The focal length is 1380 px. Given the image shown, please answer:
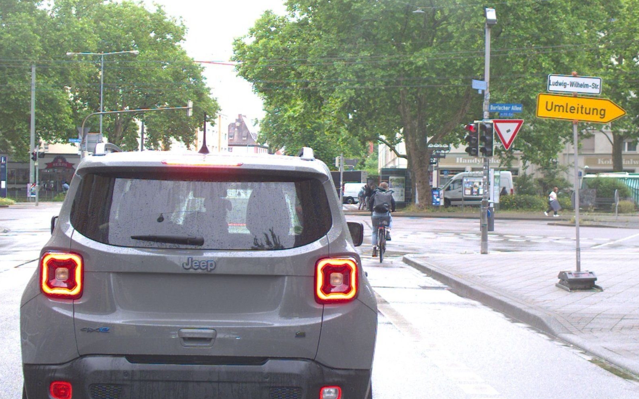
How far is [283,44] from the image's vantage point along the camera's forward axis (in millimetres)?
76473

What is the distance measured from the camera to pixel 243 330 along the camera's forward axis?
642cm

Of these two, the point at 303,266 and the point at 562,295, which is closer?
the point at 303,266

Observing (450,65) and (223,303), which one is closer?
(223,303)

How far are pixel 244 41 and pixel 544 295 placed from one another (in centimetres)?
6191

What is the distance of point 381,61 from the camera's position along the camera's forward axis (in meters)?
73.9

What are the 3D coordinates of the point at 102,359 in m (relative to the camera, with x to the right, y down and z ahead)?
(-1.02, 0.74, 6.43)

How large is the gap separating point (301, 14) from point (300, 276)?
238ft

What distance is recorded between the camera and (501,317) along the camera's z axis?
55.0 feet

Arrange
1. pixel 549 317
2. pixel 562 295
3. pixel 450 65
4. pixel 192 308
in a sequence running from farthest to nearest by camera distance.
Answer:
pixel 450 65 → pixel 562 295 → pixel 549 317 → pixel 192 308

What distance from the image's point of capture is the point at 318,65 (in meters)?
75.0

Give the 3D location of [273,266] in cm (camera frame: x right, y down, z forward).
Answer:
(-22, 31, 645)

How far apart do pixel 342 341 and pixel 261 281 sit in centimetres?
49

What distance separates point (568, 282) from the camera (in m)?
20.5

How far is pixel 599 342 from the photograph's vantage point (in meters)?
13.9

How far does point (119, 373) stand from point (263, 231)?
36.8 inches

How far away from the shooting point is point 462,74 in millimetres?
73605

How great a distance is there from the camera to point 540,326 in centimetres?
1579

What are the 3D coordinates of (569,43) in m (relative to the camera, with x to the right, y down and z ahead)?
(13.90, -8.64, 76.73)

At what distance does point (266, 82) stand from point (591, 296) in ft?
196

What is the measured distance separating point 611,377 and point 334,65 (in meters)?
63.5

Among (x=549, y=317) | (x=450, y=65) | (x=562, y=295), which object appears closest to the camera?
(x=549, y=317)

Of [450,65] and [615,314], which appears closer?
[615,314]
